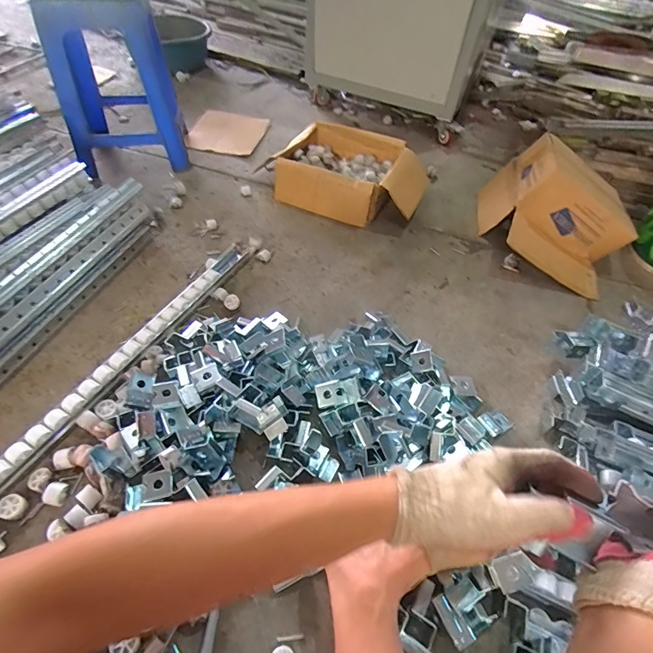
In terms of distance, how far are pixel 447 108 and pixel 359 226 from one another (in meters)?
0.66

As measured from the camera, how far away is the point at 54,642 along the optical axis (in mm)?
215

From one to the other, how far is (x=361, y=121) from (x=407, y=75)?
284 mm

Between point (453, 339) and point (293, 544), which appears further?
point (453, 339)

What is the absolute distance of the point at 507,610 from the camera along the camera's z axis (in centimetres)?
57.0

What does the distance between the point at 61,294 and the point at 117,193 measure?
0.33 meters

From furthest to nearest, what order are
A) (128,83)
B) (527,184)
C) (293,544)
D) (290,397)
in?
(128,83)
(527,184)
(290,397)
(293,544)

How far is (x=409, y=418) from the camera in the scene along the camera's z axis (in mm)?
750

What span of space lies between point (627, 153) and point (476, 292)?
97.0 cm

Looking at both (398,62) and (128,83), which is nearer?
(398,62)

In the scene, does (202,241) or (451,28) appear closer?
(202,241)

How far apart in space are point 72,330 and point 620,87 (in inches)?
86.79

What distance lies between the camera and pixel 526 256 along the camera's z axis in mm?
1067

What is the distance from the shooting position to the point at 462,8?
123.8 centimetres

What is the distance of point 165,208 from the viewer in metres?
1.19

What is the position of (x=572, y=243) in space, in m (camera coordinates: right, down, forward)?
(0.701, -0.238, 1.120)

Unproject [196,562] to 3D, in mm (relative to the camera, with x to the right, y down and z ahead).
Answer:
(-80, 146, 243)

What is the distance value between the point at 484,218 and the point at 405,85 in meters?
0.66

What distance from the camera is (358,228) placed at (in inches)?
47.23

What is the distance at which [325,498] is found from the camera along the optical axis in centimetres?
27.8

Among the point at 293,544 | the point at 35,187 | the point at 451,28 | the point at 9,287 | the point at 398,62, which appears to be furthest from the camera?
the point at 398,62

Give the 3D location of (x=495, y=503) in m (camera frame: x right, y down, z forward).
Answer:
(0.115, 0.121, 0.268)

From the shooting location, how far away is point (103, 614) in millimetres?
226
